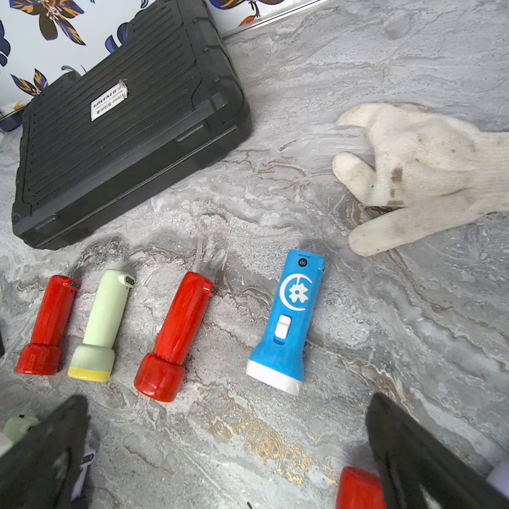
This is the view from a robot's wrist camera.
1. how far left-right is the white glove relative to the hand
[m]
The left/right gap between the gripper fingers and the white glove measures 0.193 m to the right.
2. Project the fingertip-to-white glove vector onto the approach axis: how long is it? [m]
In the gripper's forward direction, the gap from the tips to the white glove measures 0.193 m.
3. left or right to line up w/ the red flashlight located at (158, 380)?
To bring the tool in line with the red flashlight located at (158, 380), nudge it left.
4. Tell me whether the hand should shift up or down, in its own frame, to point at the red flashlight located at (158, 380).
In gripper coordinates, pointing straight at the red flashlight located at (158, 380) requires the gripper to move down.
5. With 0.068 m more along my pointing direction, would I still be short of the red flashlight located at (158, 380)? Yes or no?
yes
